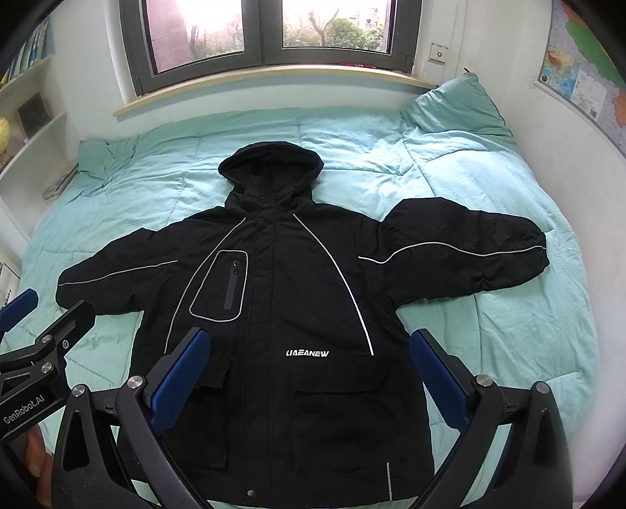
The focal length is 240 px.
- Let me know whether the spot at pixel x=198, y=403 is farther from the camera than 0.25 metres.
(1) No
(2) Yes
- 2
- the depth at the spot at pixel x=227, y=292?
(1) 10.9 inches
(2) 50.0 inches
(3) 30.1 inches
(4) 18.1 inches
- 4
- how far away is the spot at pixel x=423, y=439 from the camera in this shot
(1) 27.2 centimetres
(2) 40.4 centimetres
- 1
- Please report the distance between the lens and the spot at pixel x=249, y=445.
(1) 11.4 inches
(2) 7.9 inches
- 1
